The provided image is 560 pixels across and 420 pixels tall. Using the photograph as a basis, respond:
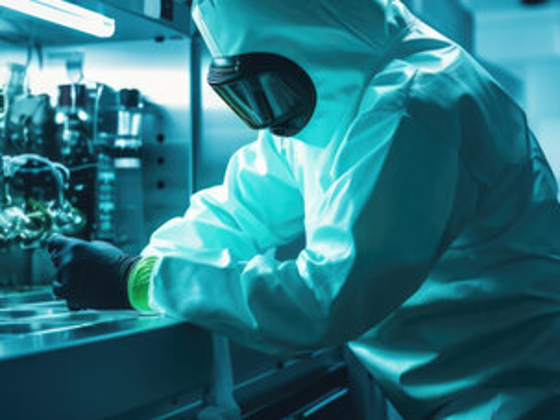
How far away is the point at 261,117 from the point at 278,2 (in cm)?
18

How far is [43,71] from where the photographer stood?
6.38ft

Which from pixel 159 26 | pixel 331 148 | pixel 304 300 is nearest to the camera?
pixel 304 300

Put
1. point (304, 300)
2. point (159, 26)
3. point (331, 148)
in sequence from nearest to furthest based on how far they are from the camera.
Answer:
point (304, 300) < point (331, 148) < point (159, 26)

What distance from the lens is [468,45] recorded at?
4.28 m

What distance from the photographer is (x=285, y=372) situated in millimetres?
1783

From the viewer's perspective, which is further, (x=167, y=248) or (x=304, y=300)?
(x=167, y=248)

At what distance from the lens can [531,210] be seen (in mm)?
1492

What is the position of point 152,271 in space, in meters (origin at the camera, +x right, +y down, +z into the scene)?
(-0.20, 0.09, 1.33)

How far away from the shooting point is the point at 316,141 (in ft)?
4.73

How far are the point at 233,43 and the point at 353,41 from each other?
198 mm

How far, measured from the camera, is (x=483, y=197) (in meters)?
1.41

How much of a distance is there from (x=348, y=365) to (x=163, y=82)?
82cm

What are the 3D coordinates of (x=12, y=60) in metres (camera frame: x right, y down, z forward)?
(-0.59, -0.33, 1.87)

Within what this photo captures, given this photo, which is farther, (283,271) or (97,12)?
(97,12)

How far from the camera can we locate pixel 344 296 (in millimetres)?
1186

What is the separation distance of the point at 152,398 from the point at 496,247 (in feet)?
2.05

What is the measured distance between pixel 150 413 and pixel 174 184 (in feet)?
2.18

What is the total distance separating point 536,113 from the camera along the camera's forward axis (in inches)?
181

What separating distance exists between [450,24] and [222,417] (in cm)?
265

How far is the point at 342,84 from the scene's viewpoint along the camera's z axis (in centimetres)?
138

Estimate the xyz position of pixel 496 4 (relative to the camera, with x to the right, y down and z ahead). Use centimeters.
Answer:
(128, -122, 505)

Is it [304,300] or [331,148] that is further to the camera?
[331,148]
